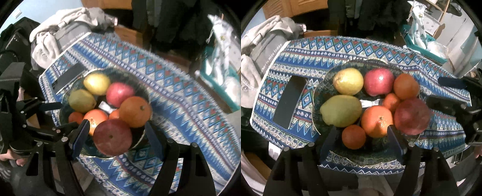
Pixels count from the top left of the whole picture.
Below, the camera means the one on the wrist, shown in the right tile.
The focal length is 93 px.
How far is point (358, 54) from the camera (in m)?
0.277
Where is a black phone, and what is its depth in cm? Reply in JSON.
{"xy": [289, 102], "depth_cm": 19.8}
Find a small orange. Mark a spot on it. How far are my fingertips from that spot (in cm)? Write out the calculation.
Where the fingertips would meet: pixel (360, 126), depth ≈ 13.1 cm
Small orange: pixel (354, 136), depth ≈ 15.3 cm
Ahead = object depth - fingertip depth = 15.3 - 13.1 = 2.2 cm
Right of the fingertips ≈ -1.2 cm
Down from the fingertips ≈ 2.6 cm
Straight-line distance = sqrt(ahead^2 + right^2 + down^2) = sqrt(2.2^2 + (-1.2)^2 + 2.6^2) = 3.6 cm
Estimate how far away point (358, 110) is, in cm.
17.5
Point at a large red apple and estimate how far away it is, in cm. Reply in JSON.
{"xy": [412, 115], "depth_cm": 13.4}
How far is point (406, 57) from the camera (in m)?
0.286
